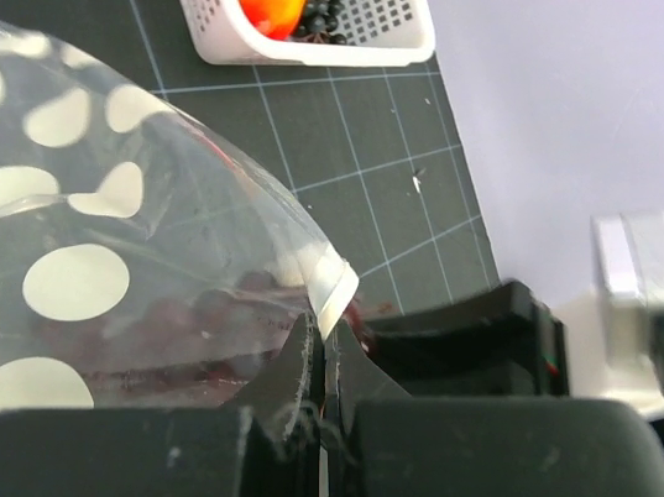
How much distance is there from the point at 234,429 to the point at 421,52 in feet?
1.699

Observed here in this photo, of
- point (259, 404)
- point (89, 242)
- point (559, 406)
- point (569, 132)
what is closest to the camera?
point (559, 406)

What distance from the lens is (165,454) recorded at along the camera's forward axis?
0.031m

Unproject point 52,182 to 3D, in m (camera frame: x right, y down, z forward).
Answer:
(-0.131, -0.031, 0.228)

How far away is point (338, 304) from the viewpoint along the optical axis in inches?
5.28

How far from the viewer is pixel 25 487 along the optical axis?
3.0 centimetres

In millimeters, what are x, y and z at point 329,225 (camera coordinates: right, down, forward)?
(-3, -24, 511)

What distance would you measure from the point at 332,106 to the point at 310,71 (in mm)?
44

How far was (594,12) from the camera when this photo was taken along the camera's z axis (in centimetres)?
61.3

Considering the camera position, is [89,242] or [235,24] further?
[235,24]

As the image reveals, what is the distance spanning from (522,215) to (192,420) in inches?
30.53

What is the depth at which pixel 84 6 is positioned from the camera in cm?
36.9

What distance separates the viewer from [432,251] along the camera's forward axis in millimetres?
633

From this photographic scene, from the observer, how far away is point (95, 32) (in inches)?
14.63

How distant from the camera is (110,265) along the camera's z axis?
213mm

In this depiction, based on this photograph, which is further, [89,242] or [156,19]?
[156,19]

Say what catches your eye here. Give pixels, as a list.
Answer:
- zip-top bag (99, 213)
- zipper (335, 291)

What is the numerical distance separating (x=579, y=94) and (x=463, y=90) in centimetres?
15.9
